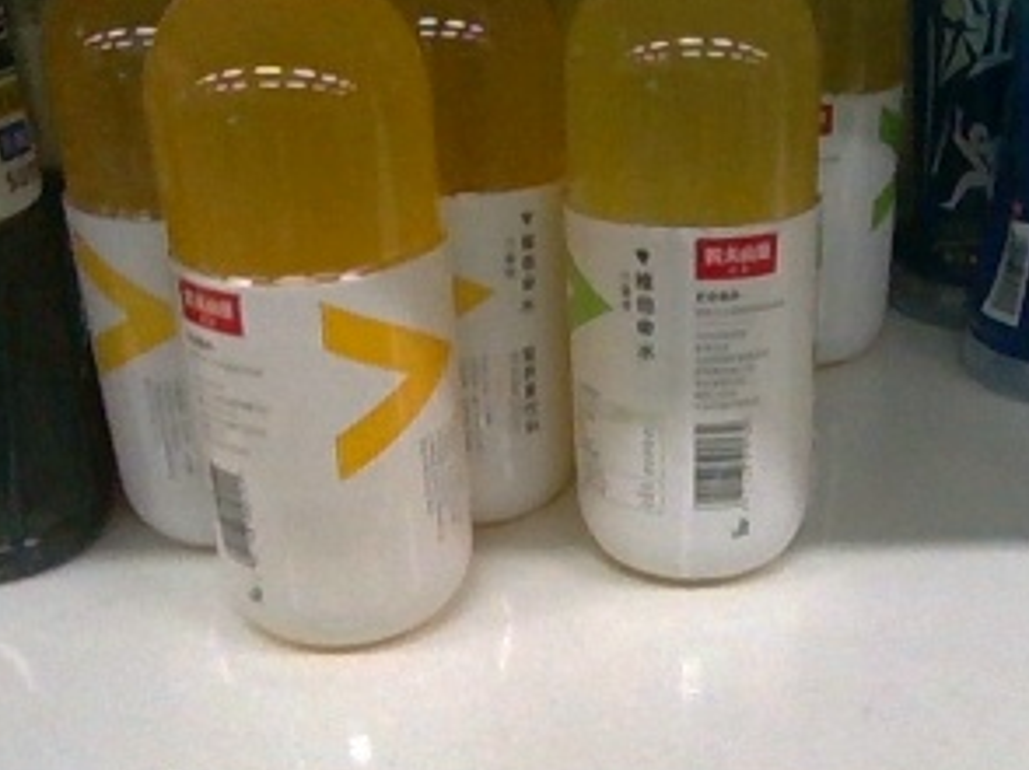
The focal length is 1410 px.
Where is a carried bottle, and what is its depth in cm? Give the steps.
Position in the image: (288, 96)
Endpoints: (177, 261), (441, 228)
Span in pixels = √((441 − 177)² + (261 − 228)²) = 266 px
Real span ≈ 5.8 cm
Depth = focal length × real span / span in pixels = 1410 × 5.8 / 266 = 30.7 cm
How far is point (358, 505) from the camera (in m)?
0.33
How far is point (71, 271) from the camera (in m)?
0.37
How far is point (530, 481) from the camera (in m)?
0.40
